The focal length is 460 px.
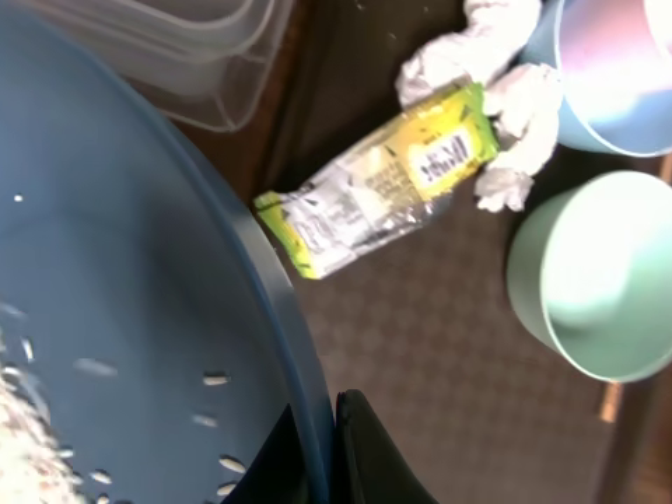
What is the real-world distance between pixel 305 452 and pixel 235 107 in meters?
0.205

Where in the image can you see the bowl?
(111, 252)

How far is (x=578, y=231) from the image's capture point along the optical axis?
0.981 ft

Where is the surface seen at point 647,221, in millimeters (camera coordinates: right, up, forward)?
(200, 19, 295)

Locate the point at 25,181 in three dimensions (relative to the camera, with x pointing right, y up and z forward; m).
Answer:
(-0.097, 0.022, 0.138)

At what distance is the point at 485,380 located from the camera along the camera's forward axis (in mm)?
292

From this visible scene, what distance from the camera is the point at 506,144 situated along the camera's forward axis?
0.247 meters

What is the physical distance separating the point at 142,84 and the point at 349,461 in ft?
0.709

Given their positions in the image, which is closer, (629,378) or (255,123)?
(255,123)

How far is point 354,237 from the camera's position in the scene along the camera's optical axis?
0.793 ft

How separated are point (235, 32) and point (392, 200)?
11.9cm

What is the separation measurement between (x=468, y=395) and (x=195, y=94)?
9.40 inches

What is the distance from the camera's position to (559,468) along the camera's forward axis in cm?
31.2

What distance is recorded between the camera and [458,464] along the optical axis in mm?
289

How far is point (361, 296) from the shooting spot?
10.46 inches

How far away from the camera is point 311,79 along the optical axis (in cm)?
24.8

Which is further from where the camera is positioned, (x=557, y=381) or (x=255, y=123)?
(x=557, y=381)

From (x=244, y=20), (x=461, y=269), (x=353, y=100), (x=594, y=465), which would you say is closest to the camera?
(x=244, y=20)
